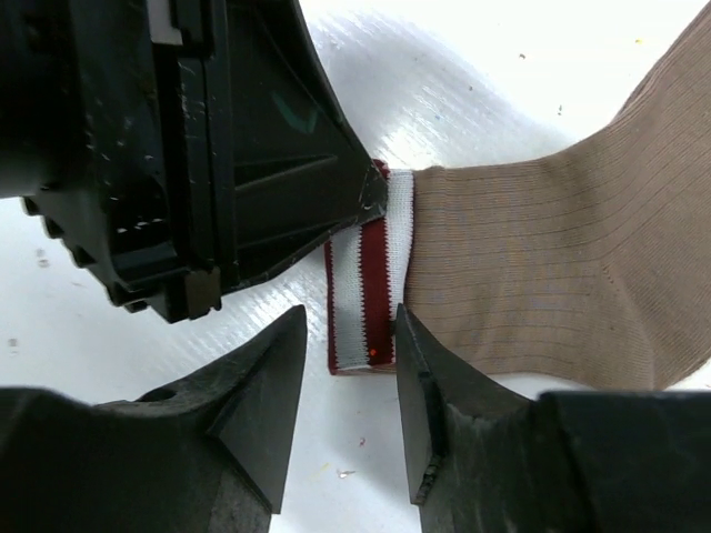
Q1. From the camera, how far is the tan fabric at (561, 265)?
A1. 167 mm

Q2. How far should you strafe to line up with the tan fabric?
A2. right by 81 mm

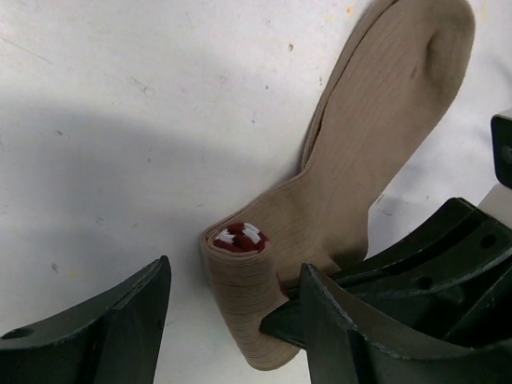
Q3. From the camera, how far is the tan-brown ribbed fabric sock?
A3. 214 mm

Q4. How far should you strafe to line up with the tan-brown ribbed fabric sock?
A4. right by 92 mm

